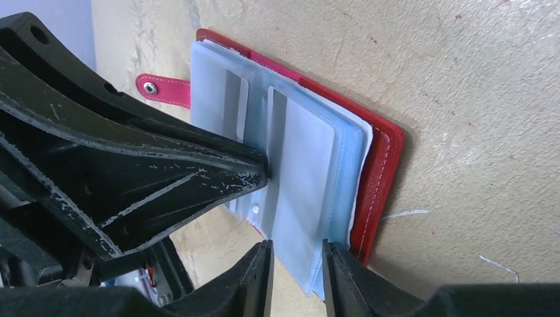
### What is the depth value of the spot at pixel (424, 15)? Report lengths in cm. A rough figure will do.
10 cm, roughly.

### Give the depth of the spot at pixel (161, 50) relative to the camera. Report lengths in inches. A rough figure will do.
I'd estimate 11 in.

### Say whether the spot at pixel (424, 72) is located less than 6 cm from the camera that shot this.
no

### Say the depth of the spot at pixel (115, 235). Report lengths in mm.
I'd say 161 mm.

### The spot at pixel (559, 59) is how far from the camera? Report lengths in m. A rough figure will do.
The camera is 0.08 m from the spot at pixel (559, 59).

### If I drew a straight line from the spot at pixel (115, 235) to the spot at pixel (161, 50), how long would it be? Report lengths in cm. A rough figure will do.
Roughly 18 cm in a straight line.

